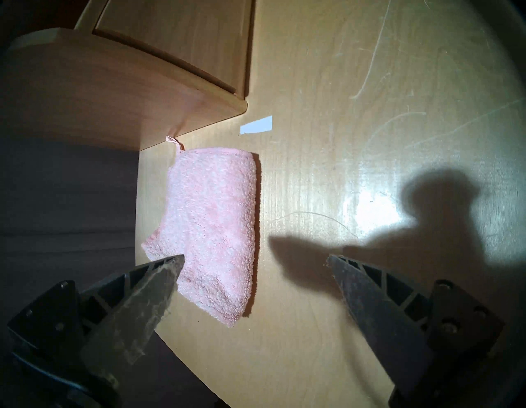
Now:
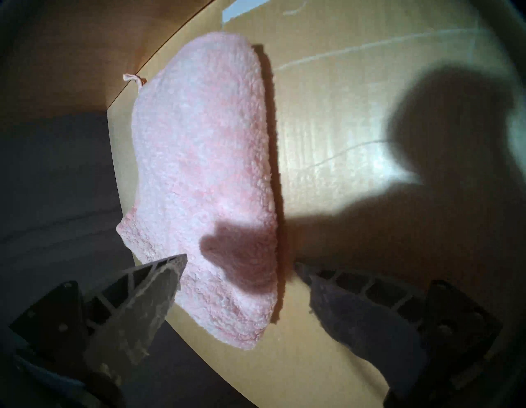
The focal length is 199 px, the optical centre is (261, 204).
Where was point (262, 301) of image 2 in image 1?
[241, 293]
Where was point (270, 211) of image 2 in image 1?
[252, 240]
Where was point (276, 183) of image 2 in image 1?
[257, 226]
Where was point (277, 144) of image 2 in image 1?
[260, 206]
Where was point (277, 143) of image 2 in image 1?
[260, 205]
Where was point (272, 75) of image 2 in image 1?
[261, 171]
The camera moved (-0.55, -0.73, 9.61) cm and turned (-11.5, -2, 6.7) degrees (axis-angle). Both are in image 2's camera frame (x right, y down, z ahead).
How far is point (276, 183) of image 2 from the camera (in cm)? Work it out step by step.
Same point in image 1: (257, 226)
Lens distortion: small
With the camera's turn undone = (257, 226) rotated by (11.5, 2, -6.7) degrees = (264, 186)
Shift in x = 264 - 276 = -12 px
Pixels from centre = 264 - 261 = 3 px
Depth = (focal length · move right - pixels from centre · move ahead) / shift = (199 · (-0.55) - 3 · 9.61) / (-12) = (-109.45 - 28.83) / (-12) = -138.28 / (-12) = 11.5 cm
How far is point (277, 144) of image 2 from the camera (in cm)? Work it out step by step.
Same point in image 1: (260, 206)
Lens distortion: small
With the camera's turn undone = (260, 206) rotated by (11.5, 2, -6.7) degrees = (265, 165)
Shift in y = 165 - 144 = 21 px
Pixels from centre = 165 - 204 = -39 px
Depth = (focal length · move down - pixels from centre · move ahead) / shift = (199 · (-0.73) - (-39) · 9.61) / 21 = (-145.27 - (-374.79)) / 21 = 229.52 / 21 = 10.9 cm
